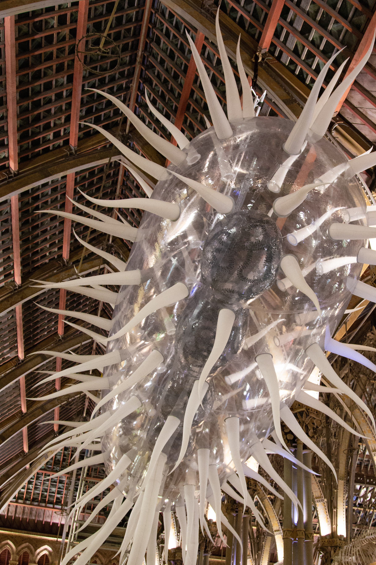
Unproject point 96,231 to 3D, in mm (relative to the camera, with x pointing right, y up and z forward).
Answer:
(-2926, 1616, 19332)

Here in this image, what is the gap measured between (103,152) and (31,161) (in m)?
1.77

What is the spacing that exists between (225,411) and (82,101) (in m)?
14.1

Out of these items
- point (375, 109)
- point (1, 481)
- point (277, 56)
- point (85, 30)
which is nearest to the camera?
point (375, 109)

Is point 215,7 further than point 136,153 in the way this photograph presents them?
Yes

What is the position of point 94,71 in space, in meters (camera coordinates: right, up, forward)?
(-1.37, 3.09, 8.90)

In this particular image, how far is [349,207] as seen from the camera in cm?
174

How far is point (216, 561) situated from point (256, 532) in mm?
8611

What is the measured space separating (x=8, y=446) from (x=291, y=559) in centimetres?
2087

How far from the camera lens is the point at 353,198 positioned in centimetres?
176

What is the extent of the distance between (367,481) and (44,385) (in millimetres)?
15149

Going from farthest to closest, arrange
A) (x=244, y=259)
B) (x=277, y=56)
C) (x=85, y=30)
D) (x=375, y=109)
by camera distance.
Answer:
(x=85, y=30) > (x=277, y=56) > (x=375, y=109) > (x=244, y=259)

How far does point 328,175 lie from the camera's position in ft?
5.48

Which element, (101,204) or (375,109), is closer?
(101,204)

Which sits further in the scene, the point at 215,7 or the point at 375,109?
the point at 215,7

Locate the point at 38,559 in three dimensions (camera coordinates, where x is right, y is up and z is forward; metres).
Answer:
(-8.22, -15.25, 33.26)

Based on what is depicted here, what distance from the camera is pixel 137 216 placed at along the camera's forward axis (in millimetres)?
18885

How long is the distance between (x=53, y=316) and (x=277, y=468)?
9.36 meters

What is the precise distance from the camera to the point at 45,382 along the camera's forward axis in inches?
76.2

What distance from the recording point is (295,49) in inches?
396

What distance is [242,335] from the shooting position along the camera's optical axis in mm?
1625

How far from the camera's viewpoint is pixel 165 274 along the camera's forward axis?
173 centimetres

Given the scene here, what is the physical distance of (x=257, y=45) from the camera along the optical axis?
34.7 ft
